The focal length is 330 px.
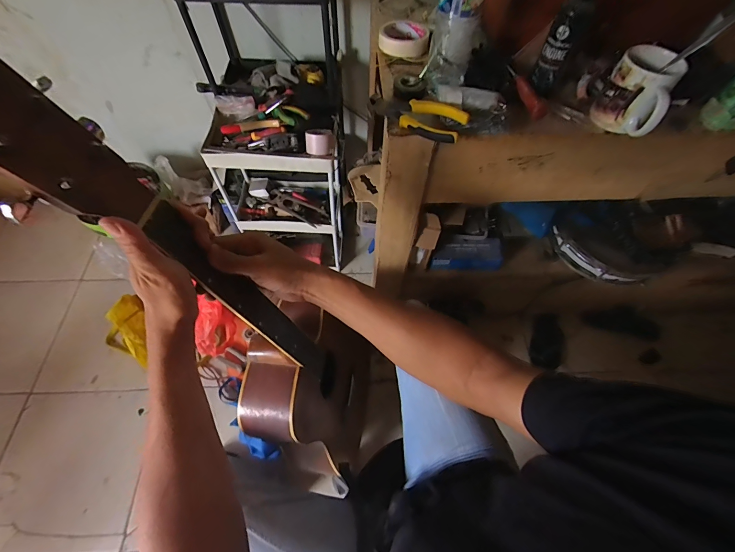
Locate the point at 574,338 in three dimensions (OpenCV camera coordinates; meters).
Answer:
(0.695, 0.210, 1.118)

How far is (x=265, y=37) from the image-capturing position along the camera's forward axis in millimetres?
894

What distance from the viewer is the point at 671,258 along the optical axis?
83.0 centimetres

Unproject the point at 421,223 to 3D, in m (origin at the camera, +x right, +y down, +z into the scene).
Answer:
(0.119, -0.116, 0.731)

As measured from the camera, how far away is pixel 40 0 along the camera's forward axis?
2.625 ft

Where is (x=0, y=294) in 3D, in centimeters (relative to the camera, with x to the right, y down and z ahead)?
(-127.5, 6.4, 115.7)

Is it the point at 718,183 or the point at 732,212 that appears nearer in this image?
the point at 718,183

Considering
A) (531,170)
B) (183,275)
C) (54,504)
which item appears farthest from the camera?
(54,504)

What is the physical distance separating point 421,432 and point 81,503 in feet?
3.286

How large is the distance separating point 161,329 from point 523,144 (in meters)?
0.574

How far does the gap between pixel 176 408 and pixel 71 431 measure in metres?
1.033

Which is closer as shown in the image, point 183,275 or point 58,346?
point 183,275

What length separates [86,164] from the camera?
0.266 meters

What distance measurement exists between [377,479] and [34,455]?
3.372 feet

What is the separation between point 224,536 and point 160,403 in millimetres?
133

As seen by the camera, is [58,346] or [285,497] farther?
[58,346]

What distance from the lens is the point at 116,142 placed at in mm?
1162

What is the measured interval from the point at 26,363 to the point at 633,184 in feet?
5.655

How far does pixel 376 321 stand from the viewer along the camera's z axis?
0.403 meters

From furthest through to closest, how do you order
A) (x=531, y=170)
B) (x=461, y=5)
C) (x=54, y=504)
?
(x=54, y=504) > (x=531, y=170) > (x=461, y=5)

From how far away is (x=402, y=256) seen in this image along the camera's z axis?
81.6cm

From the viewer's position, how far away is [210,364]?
107.4 cm

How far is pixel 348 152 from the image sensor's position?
1.229 metres
